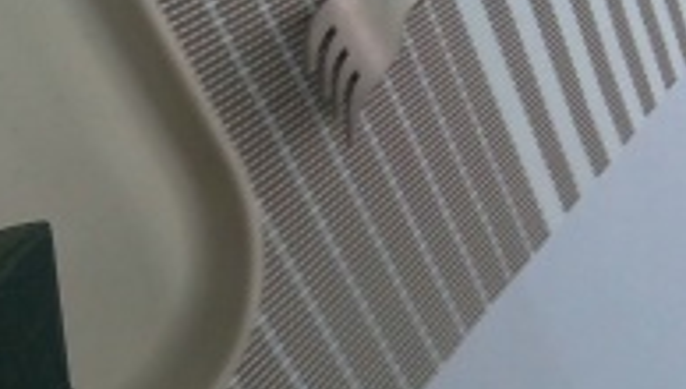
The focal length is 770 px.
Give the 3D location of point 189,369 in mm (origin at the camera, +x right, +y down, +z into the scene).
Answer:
(-28, 32, 139)

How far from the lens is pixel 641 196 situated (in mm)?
283

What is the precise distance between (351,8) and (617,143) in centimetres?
13.4

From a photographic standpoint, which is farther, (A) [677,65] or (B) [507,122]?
(A) [677,65]

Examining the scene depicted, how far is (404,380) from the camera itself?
19.2 cm

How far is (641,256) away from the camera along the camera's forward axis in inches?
11.04

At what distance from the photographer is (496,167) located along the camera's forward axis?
0.22 metres

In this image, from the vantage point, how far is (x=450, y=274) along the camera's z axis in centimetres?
20.6

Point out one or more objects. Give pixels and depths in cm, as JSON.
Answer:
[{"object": "beige tray", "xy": [213, 196], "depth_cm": 14.4}]

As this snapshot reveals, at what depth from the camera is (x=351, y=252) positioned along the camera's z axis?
0.18 meters

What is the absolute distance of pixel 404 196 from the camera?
0.639ft

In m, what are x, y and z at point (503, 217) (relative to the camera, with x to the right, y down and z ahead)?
(0.047, 0.007, 0.224)

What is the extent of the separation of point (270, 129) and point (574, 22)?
0.447 ft

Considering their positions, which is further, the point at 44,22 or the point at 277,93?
the point at 277,93

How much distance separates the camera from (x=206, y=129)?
140mm

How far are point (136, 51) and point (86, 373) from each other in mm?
57

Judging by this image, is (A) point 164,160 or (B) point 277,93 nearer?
(A) point 164,160

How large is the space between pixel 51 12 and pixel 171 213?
4.1 cm
